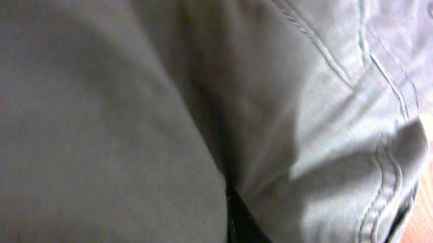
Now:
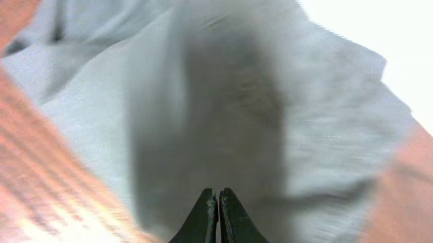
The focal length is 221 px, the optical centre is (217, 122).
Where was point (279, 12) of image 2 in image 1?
out of view
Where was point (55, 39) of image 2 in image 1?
out of view
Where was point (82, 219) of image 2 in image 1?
out of view
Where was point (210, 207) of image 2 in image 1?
on the gripper
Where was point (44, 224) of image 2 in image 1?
out of view
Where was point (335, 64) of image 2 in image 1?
out of view
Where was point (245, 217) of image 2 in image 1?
on the gripper
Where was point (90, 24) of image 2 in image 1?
out of view
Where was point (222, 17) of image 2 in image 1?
out of view
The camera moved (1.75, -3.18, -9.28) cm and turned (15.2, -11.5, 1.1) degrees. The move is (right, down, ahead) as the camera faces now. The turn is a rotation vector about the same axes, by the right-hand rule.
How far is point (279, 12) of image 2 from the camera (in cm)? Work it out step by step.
Same point in image 1: out of view, so can't triangulate
Depth ~ 21.5 cm
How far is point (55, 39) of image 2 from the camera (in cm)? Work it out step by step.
Same point in image 1: out of view, so can't triangulate
Depth ~ 15.0 cm
